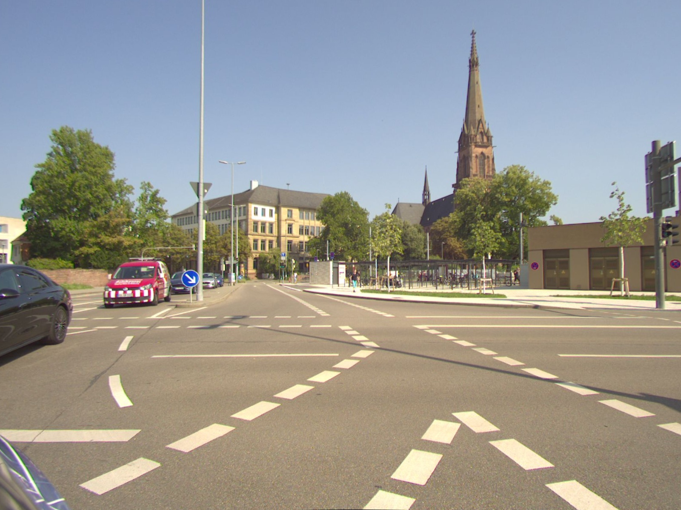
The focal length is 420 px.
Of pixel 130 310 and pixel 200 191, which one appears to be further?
pixel 200 191

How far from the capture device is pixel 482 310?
14.0 meters

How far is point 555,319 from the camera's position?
1086cm

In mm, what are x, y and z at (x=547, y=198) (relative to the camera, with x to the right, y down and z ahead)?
(35644, -9529, 71698)

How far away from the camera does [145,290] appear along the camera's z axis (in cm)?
1639

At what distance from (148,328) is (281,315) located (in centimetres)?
373

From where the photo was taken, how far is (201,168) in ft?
55.5

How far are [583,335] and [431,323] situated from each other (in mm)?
3337

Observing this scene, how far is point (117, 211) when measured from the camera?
64.8 m

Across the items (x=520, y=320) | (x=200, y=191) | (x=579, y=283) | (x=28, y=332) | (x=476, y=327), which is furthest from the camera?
(x=579, y=283)

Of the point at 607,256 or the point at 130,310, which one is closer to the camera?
the point at 130,310

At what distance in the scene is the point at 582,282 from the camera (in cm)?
2852

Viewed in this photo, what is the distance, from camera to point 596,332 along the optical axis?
880cm

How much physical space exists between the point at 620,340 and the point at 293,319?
24.7 feet

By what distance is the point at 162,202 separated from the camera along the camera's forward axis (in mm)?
68830

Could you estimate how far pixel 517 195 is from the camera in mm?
75557

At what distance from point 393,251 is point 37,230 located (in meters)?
77.8

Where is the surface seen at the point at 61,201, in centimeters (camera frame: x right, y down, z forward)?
(-4055, -754, 6354)

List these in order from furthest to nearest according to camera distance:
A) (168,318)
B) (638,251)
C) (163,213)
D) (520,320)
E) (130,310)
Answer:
(163,213), (638,251), (130,310), (168,318), (520,320)

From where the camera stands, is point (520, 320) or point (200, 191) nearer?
point (520, 320)

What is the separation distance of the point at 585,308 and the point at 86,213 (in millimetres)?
67632

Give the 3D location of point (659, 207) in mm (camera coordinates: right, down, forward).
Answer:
(11919, -1714, 15333)

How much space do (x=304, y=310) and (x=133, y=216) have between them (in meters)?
59.0
